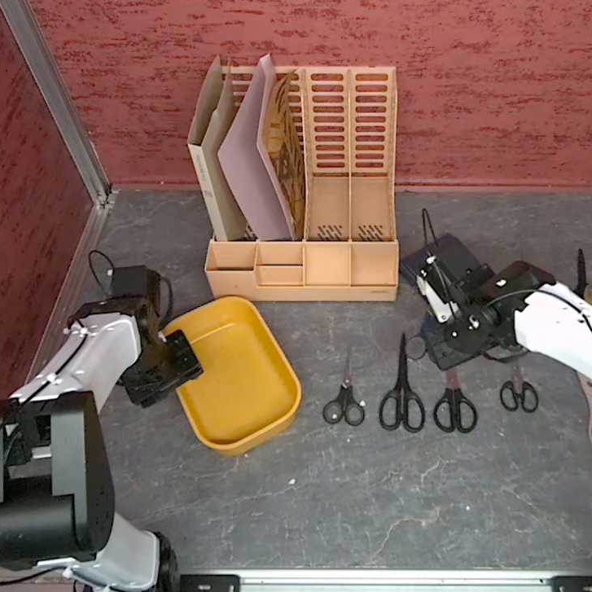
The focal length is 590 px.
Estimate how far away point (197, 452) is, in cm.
88.6
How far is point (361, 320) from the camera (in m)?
1.041
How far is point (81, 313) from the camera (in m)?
0.651
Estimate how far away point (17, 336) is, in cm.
98.6
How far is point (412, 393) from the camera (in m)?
0.946
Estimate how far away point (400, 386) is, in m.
0.952
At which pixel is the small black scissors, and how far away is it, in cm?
(344, 408), 92.9 cm
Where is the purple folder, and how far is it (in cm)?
(241, 155), 95.7 cm
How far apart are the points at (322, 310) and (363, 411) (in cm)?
20.2
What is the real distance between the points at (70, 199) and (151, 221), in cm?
16.7
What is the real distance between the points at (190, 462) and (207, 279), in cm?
29.2
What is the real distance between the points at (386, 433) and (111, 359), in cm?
46.5
